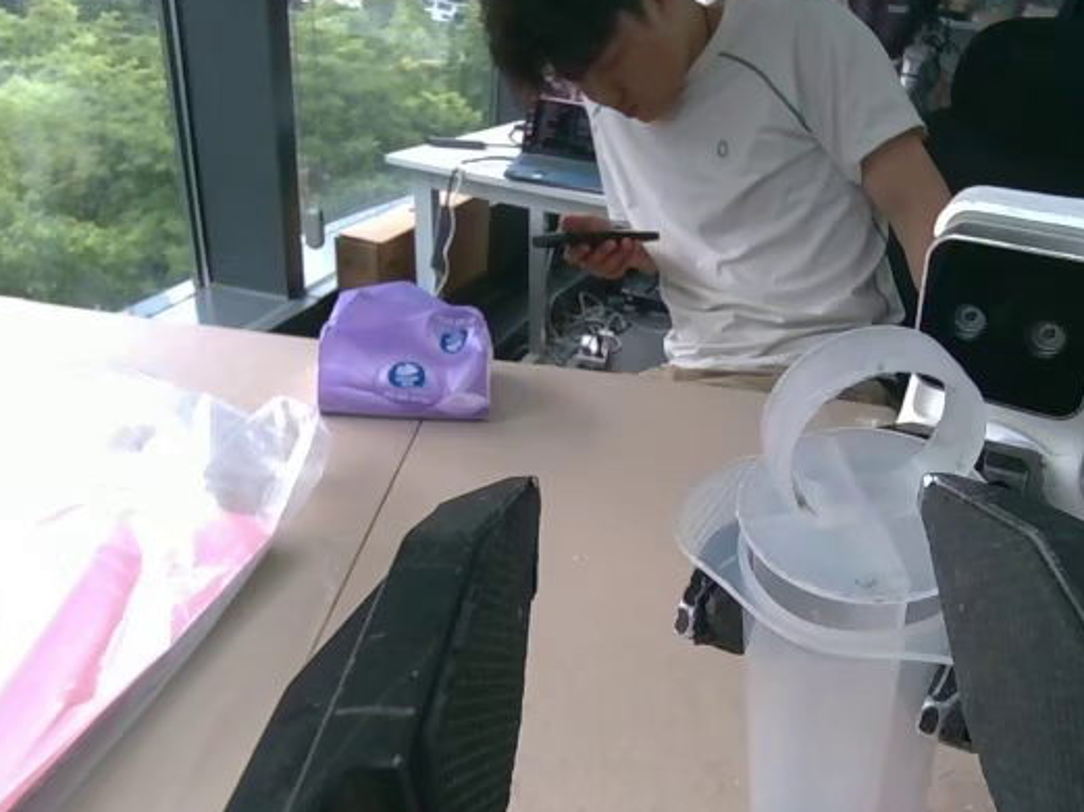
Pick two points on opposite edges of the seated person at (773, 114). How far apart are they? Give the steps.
Actual span ≈ 37.1 cm
Opposite edges: (601, 178), (894, 70)
Span in pixels = √((894 - 601)² + (178 - 70)²) = 312 px
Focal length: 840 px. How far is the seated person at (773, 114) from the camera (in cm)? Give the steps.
Distance = focal length · actual span / span in pixels = 840 · 37.1 / 312 = 99.9 cm
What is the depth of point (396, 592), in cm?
7.4
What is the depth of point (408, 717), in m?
0.061
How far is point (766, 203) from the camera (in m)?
0.976
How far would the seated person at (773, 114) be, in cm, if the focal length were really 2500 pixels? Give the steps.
Distance = focal length · actual span / span in pixels = 2500 · 37.1 / 312 = 297.3 cm
